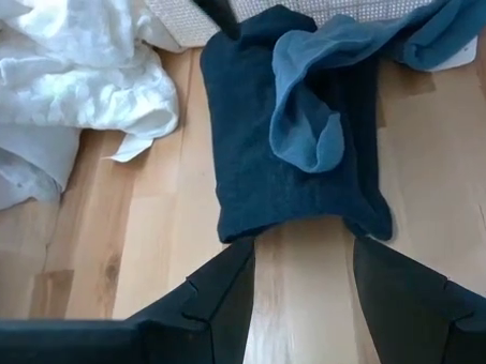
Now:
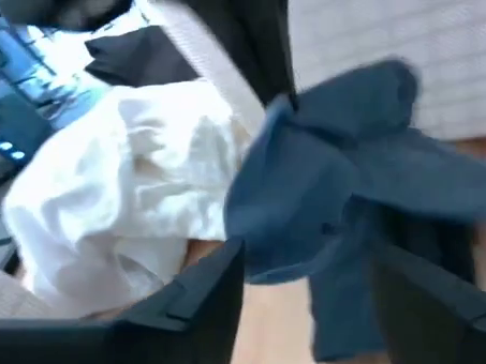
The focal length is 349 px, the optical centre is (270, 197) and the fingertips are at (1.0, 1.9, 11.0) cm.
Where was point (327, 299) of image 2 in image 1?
[232, 177]
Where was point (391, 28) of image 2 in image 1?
out of view
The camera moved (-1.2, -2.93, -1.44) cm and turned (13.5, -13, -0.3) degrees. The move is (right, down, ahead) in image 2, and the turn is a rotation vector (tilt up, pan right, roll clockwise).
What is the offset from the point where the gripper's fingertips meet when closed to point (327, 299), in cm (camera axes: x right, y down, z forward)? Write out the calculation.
Same point in image 1: (232, 177)
Lens distortion: small
Corrected for the turn = (232, 177) rotated by (-13.5, 13, 0.3) degrees = (312, 260)
Shift in y = 260 - 299 = -39 px
Pixels from centre = 260 - 197 = 63 px
Depth = (focal length * move down - pixels from centre * move ahead) / shift = (349 * (-2.93) - 63 * (-1.44)) / (-39) = (-1022.57 - (-90.72)) / (-39) = -931.85 / (-39) = 23.9 cm
Right of the camera = (x - centre x) * depth / focal length = (327 - 270) * 23.9 / 349 = 3.9 cm
Down from the camera = (y - centre y) * depth / focal length = (299 - 197) * 23.9 / 349 = 7.0 cm
From the fingertips = (right, down, depth) - fingertips = (3.9, 7.0, 23.9) - (1.0, 1.9, 11.0) = (2.9, 5.1, 12.9) cm
Between the fingers? no
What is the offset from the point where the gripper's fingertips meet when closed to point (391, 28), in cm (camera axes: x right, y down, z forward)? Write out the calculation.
Same point in image 1: out of view, so can't triangulate
Depth by eye: about 25.6 cm
Right of the camera: about 9.0 cm
Down from the camera: about -12.6 cm
From the fingertips = (right, down, depth) - fingertips = (9.0, -12.6, 25.6) - (1.0, 1.9, 11.0) = (8.0, -14.5, 14.6) cm
Between the fingers? no
